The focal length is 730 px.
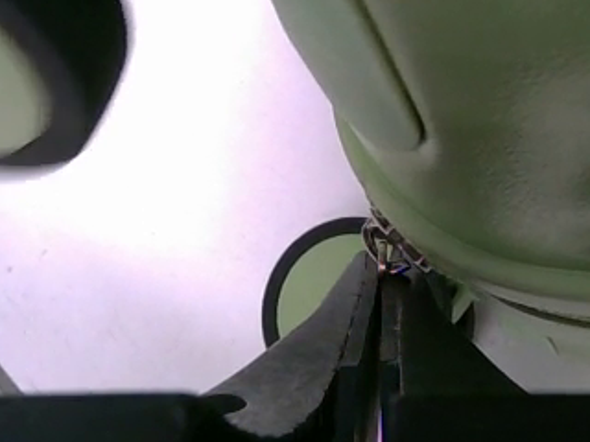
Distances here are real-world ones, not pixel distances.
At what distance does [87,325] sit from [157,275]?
0.031 meters

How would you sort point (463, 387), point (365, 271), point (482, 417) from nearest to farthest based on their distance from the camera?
point (482, 417)
point (463, 387)
point (365, 271)

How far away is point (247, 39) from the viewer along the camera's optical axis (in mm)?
313

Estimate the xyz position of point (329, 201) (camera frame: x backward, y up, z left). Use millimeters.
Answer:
(-270, 8, -12)

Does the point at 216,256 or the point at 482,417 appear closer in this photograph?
the point at 482,417

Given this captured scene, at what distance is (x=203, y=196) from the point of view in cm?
29.3

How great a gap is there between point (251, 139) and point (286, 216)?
3.9cm

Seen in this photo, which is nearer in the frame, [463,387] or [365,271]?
[463,387]

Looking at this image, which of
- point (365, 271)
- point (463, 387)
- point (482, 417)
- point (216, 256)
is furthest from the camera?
point (216, 256)

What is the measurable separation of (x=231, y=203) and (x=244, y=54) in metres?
0.068

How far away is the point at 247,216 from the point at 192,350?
51mm

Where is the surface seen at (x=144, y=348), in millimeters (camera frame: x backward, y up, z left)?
(-276, -44, 52)

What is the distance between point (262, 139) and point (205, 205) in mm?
33

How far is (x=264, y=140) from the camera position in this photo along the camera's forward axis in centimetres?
29.1

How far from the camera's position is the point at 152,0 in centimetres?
34.4

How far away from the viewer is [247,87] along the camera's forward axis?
0.304 metres

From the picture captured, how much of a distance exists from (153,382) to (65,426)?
0.785ft

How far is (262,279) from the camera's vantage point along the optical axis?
0.879 ft

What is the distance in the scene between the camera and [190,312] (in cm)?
27.5

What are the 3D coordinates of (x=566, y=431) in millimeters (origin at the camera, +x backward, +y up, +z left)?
(-34, -10, -13)

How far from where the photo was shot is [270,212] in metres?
0.278

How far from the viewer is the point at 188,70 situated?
320 millimetres
